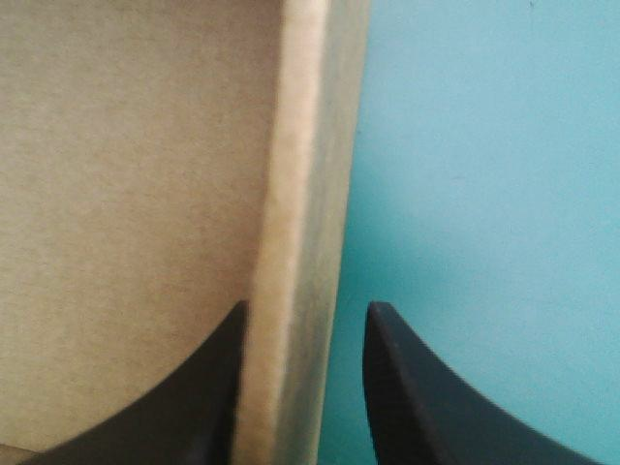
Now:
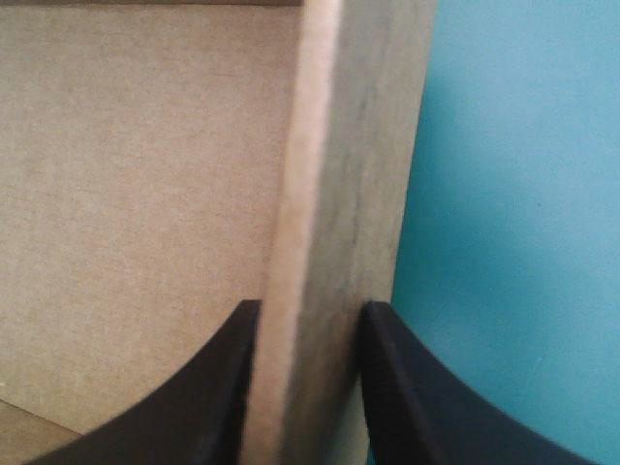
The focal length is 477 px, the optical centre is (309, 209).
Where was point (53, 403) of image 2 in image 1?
out of view
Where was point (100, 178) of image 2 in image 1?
out of view
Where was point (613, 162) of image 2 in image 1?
[418, 101]
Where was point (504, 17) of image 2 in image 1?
out of view
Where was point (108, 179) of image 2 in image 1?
out of view
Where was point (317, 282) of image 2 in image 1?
moved
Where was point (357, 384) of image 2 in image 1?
moved
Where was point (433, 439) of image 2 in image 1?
on the gripper
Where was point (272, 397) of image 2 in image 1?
moved
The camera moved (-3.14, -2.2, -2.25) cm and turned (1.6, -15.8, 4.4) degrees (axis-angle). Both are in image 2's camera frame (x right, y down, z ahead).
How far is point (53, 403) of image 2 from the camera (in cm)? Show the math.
Same point in image 1: out of view, so can't triangulate
Estimated depth ≈ 18.9 cm
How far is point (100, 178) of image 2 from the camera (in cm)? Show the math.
Same point in image 1: out of view, so can't triangulate
Estimated depth ≈ 17.7 cm
